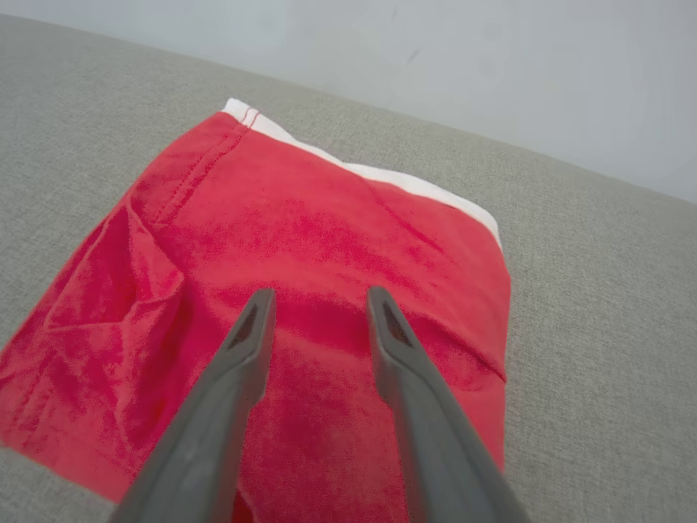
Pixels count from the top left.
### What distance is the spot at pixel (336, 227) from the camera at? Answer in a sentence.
The spot at pixel (336, 227) appears at a camera distance of 15.0 centimeters.

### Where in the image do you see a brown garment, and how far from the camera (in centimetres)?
I can't find the brown garment in this picture.

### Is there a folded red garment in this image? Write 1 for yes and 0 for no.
1

